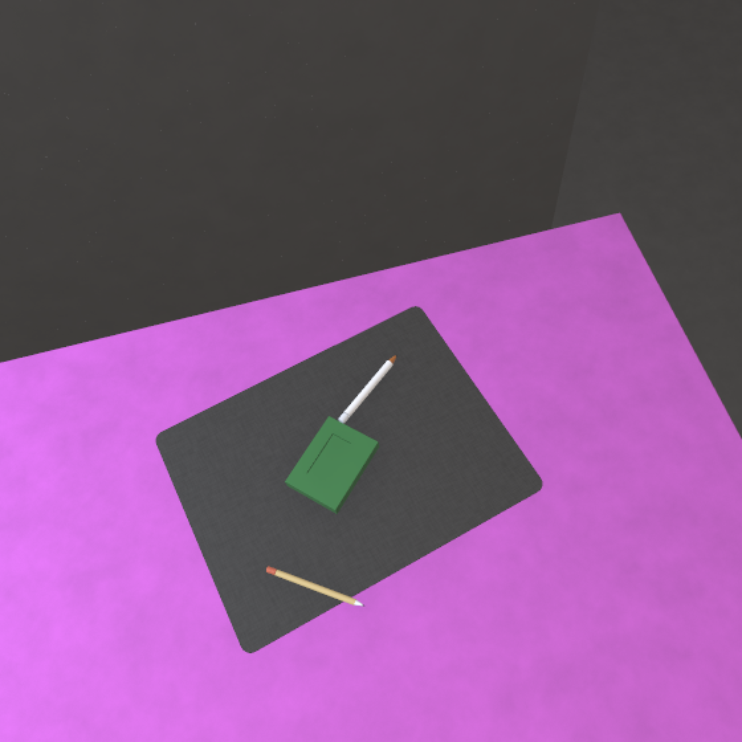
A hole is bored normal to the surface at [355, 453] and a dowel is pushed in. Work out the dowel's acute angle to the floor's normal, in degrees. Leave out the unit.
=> 1
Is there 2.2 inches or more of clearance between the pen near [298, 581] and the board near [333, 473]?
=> Yep
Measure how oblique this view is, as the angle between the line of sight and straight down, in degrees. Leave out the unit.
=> 29
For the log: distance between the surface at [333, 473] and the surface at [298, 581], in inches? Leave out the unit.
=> 5.5
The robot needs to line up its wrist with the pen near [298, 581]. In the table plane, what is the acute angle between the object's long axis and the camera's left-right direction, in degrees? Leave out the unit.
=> 21
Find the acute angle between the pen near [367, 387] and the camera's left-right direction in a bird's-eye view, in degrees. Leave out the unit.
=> 52
